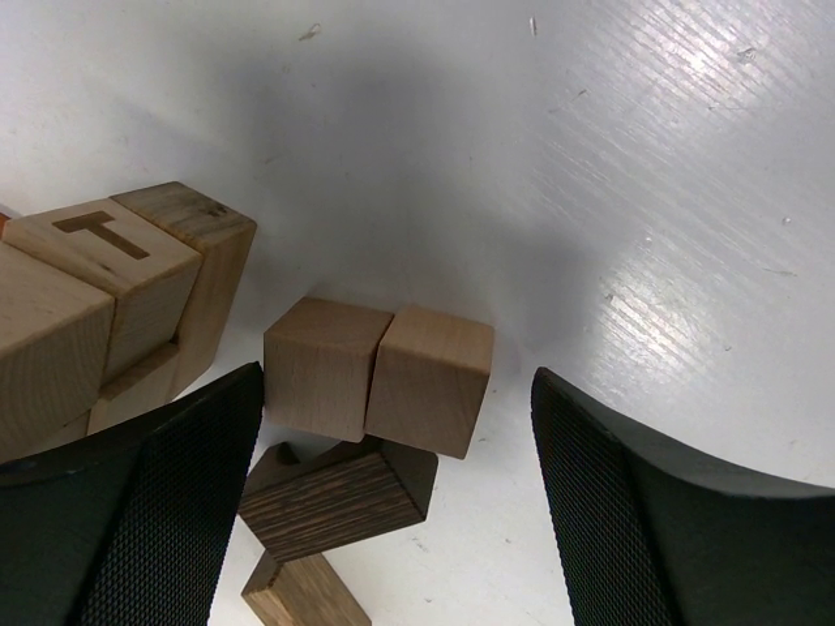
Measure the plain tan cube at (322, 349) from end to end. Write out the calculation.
True size ~ 3.9 cm
Edge pixels: (303, 429), (334, 302)
Apparent size = sqrt((334 - 303)**2 + (429 - 302)**2) = 131 px
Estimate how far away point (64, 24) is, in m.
0.143
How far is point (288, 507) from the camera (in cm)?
16.2
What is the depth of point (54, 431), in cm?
10.3
